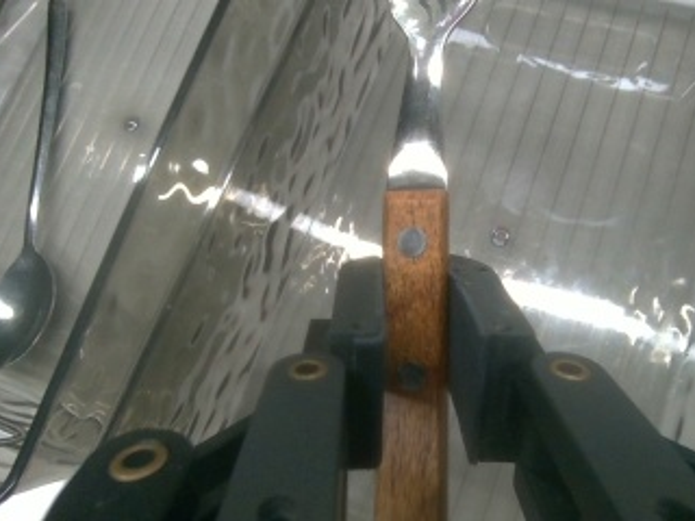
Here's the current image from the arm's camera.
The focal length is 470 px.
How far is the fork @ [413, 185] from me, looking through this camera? 0.091 m
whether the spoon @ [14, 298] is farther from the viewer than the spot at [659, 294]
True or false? true
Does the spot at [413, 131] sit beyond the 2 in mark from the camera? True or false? true
